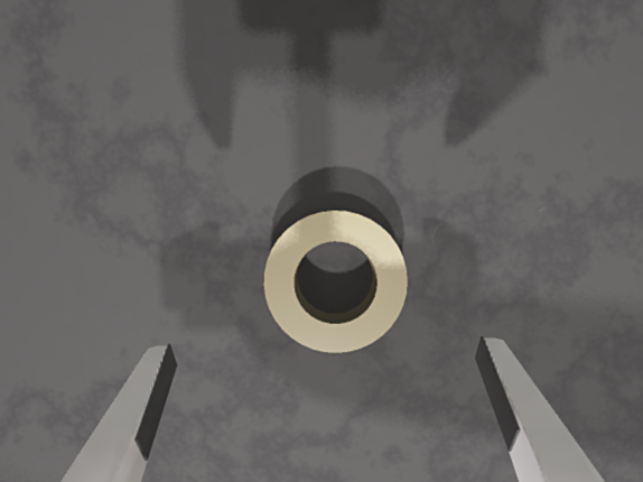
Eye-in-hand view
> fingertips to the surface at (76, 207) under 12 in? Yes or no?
Yes.
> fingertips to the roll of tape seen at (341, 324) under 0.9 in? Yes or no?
No.
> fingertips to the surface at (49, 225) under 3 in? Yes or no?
No.
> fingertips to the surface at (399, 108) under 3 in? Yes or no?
No.
